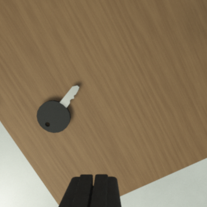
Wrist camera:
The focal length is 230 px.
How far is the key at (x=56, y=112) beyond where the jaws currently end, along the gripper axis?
Roughly 80 mm ahead of the tips.
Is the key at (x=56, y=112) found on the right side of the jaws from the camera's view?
no
